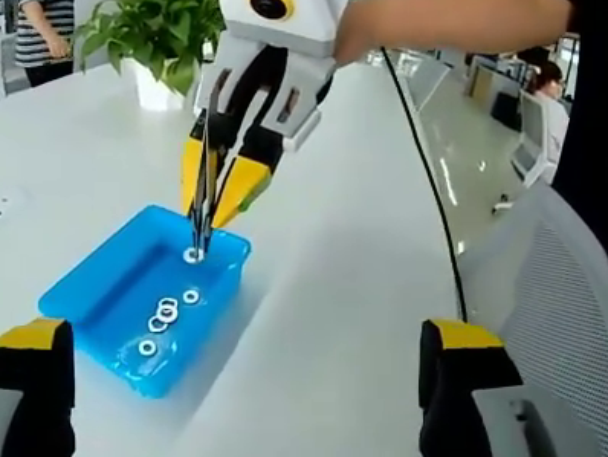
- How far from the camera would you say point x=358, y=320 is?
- About 31.5 centimeters
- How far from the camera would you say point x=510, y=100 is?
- About 389.5 centimeters
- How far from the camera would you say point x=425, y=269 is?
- About 38.8 centimeters
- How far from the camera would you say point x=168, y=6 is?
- About 47.0 centimeters
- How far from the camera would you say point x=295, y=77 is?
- About 19.1 centimeters
